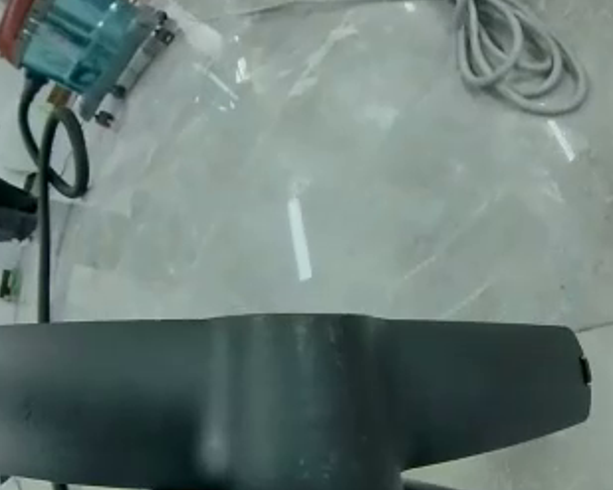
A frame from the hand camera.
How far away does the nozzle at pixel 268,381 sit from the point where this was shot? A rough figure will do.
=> It's about 0.06 m away.
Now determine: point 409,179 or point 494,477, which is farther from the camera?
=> Probably point 409,179.
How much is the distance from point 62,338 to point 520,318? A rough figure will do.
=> Around 0.21 m.
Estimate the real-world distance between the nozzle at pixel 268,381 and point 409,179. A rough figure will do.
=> Approximately 0.19 m.
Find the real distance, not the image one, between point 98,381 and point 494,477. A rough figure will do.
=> ~0.20 m
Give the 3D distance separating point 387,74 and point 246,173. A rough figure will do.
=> I get 0.17 m.
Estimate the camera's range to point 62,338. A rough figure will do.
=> Somewhere near 0.07 m.
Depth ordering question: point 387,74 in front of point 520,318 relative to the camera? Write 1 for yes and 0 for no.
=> 0
